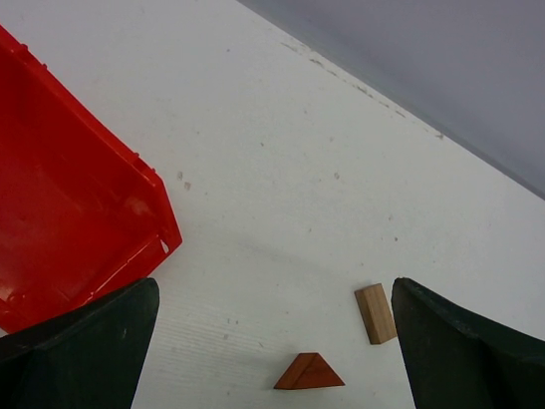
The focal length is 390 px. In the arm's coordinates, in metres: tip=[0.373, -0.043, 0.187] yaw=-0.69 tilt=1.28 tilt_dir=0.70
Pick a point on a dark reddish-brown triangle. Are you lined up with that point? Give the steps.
Dark reddish-brown triangle: pixel (309, 372)
Going straight down, the gripper lands at: (155, 352)
Error right in the image ≈ 0.125 m
Error up in the image ≈ -0.011 m
Image right, in the arm's axes = (cos(yaw), sin(yaw)) = (cos(-0.69), sin(-0.69)) = (0.771, -0.637)
Image up, in the arm's axes = (-sin(yaw), cos(yaw)) = (0.637, 0.771)
Move = error right · image right + error up · image up = 0.125 · (0.771, -0.637) + (-0.011) · (0.637, 0.771) = (0.089, -0.088) m
New position = tip + move = (0.373, -0.043) + (0.089, -0.088) = (0.462, -0.131) m
Distance to move = √(0.089² + (-0.088)²) = 0.125 m
Lined up (within 0.02 m)? 0.125 ≥ 0.02, so no
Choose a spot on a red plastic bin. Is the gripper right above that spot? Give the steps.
Red plastic bin: pixel (72, 220)
Going straight down, the gripper lands at: (155, 352)
Error right in the image ≈ -0.075 m
Error up in the image ≈ 0.090 m
Image right, in the arm's axes = (cos(yaw), sin(yaw)) = (cos(-0.69), sin(-0.69)) = (0.771, -0.637)
Image up, in the arm's axes = (-sin(yaw), cos(yaw)) = (0.637, 0.771)
Move = error right · image right + error up · image up = -0.075 · (0.771, -0.637) + 0.090 · (0.637, 0.771) = (0.000, 0.117) m
New position = tip + move = (0.373, -0.043) + (0.000, 0.117) = (0.373, 0.074) m
Distance to move = √(0.000² + 0.117²) = 0.117 m
Lined up (within 0.02 m)? 0.117 ≥ 0.02, so no
